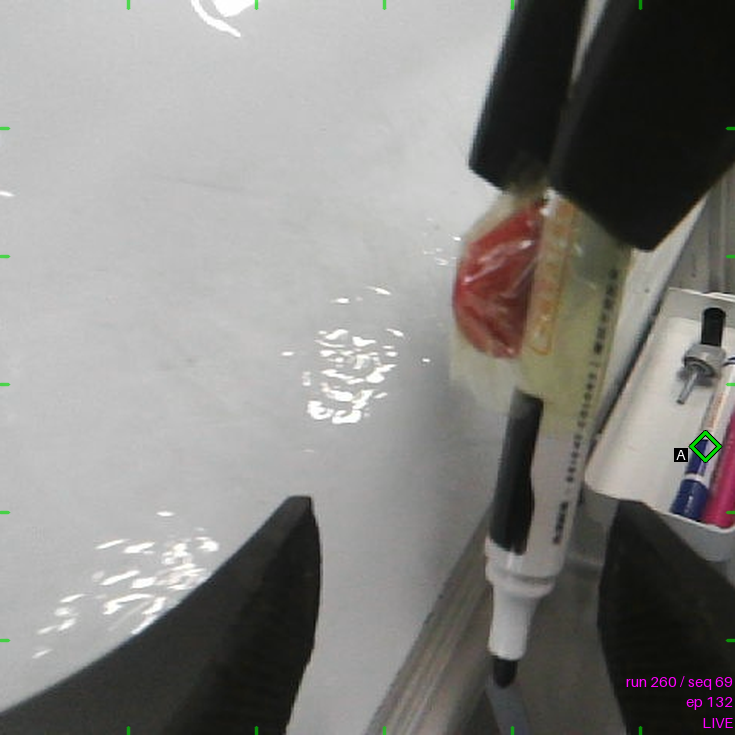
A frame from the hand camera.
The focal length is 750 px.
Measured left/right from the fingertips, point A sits 0.148 m to the right.
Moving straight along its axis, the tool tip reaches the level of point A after 0.297 m.
